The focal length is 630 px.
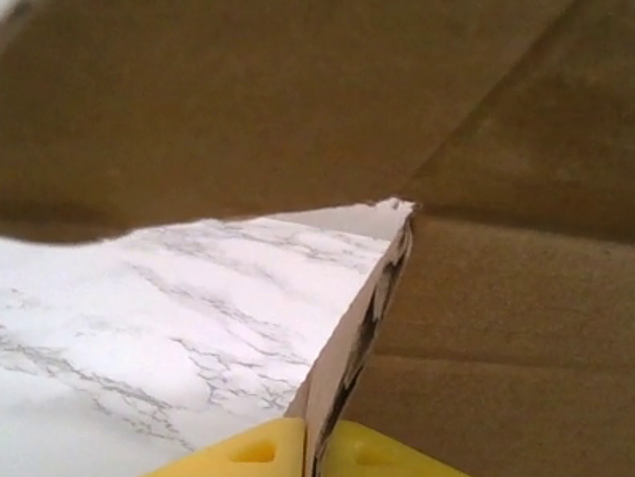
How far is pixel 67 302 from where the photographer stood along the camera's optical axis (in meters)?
0.344

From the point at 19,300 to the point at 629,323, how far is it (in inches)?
12.42

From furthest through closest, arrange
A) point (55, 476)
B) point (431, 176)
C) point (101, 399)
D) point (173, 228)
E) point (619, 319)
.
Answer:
1. point (173, 228)
2. point (101, 399)
3. point (55, 476)
4. point (619, 319)
5. point (431, 176)

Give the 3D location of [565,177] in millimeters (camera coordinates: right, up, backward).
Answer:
(29, 7, -74)

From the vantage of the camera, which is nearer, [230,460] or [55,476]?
[230,460]

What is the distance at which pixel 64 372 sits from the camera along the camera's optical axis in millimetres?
294

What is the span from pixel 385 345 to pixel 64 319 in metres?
0.280

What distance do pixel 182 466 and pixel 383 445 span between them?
0.026 metres

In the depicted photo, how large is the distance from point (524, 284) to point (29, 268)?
34.0 cm

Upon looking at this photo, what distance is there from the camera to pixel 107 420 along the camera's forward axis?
0.274 m

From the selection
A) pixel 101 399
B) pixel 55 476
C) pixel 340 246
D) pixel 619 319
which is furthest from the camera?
pixel 340 246

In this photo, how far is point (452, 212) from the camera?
0.075 m

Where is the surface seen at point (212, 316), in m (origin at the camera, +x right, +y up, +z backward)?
(-0.062, -0.047, -0.368)

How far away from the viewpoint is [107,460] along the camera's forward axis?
25.5 centimetres

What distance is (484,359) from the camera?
10.2 cm

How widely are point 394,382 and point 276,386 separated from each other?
233 mm

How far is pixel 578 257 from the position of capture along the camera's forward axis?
8.6cm

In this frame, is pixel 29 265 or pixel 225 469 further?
pixel 29 265

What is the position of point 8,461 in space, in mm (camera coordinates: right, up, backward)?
(-123, -89, -241)

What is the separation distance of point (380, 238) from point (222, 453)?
467 mm

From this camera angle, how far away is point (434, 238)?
0.255ft

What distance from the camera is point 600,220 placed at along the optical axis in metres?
0.083

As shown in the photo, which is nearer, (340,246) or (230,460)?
(230,460)
